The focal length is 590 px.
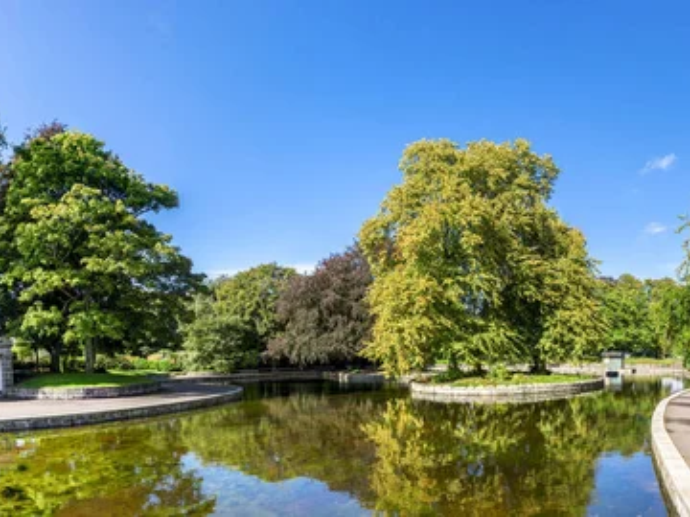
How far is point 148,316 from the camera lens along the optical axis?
33.4 m

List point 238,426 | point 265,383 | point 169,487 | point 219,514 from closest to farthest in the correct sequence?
point 219,514
point 169,487
point 238,426
point 265,383

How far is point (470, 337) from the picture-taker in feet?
97.6

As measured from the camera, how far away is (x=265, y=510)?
10568 millimetres

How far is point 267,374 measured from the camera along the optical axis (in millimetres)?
50001

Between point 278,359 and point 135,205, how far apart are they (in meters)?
18.3

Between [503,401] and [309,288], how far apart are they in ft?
73.9

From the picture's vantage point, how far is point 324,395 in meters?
32.6

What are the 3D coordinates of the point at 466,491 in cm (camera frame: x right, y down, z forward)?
(225, 427, 1066)

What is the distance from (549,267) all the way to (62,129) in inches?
1206

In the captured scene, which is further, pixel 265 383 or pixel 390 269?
pixel 265 383

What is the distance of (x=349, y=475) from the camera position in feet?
41.6

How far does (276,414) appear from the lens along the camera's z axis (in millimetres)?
24334

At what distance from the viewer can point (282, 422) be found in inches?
861

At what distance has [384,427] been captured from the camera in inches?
761

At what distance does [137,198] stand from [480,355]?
2064cm

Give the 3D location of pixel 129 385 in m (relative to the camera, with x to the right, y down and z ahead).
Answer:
(-10.19, 6.14, 30.35)

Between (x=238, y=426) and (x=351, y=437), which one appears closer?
(x=351, y=437)

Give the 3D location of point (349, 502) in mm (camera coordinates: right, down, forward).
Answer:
(120, 4330, 10593)

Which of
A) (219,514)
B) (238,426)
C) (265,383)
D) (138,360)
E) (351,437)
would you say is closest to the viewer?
(219,514)

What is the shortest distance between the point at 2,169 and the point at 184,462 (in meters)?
27.9

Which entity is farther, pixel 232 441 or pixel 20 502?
pixel 232 441

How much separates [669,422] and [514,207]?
1983 cm
